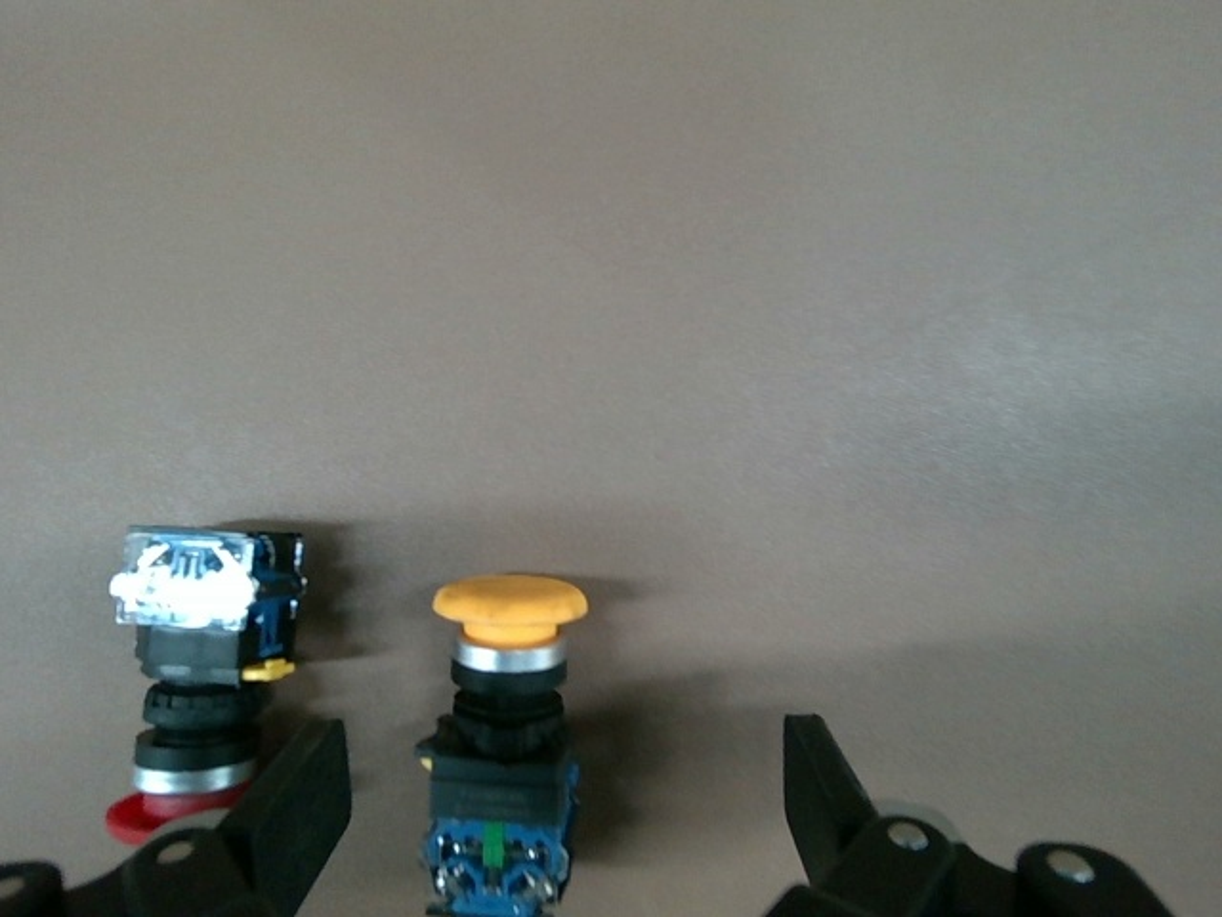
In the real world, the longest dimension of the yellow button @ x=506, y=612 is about 37 mm.
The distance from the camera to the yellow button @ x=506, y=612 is 180 mm.
